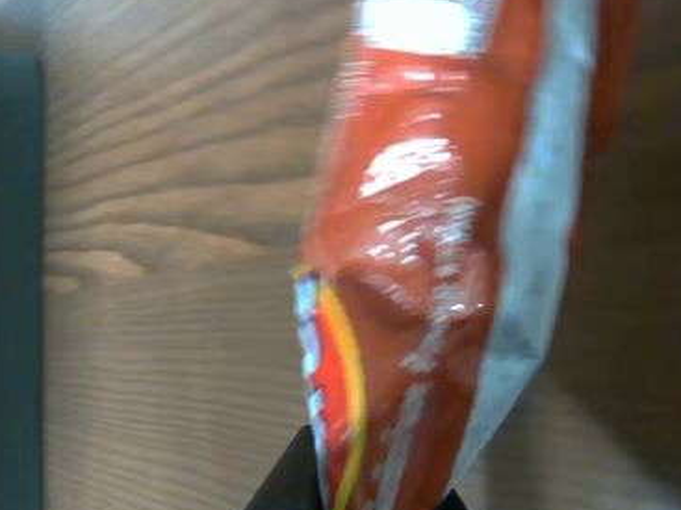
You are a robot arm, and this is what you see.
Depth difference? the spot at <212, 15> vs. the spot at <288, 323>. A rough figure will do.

29 mm.

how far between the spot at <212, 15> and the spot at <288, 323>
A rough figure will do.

112 mm.

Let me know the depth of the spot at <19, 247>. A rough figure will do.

304 mm.

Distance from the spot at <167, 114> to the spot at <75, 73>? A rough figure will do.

92 mm.

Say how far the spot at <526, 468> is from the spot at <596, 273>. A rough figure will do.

44 mm.

